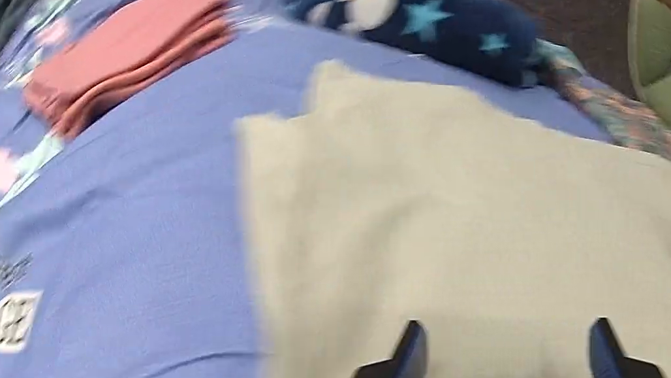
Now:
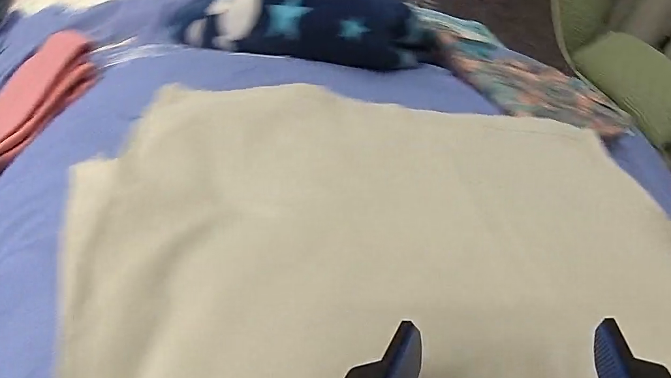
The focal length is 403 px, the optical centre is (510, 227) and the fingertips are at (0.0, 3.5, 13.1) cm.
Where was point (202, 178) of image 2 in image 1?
[391, 159]
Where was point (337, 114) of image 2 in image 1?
[493, 122]
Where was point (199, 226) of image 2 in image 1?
[401, 204]
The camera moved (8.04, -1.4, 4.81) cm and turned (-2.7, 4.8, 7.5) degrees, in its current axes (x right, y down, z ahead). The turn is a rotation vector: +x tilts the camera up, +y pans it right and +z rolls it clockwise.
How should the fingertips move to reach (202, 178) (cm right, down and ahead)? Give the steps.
Same point in image 1: (391, 159)
Lens distortion: too large to triangulate
Depth ≈ 18.0 cm
Right of the camera ≈ -17.7 cm
Down from the camera ≈ -2.8 cm
From the fingertips = (right, down, depth) - fingertips = (-17.7, -2.8, 18.0) - (0.0, 3.5, 13.1) = (-17.7, -6.3, 4.9) cm
Between the fingers? no
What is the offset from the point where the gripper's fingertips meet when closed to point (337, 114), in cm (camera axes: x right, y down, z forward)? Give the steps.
Same point in image 1: (493, 122)
Lens distortion: too large to triangulate
Depth ≈ 29.0 cm
Right of the camera ≈ -13.8 cm
Down from the camera ≈ -9.0 cm
From the fingertips = (right, down, depth) - fingertips = (-13.8, -9.0, 29.0) - (0.0, 3.5, 13.1) = (-13.8, -12.5, 15.9) cm
Between the fingers? no
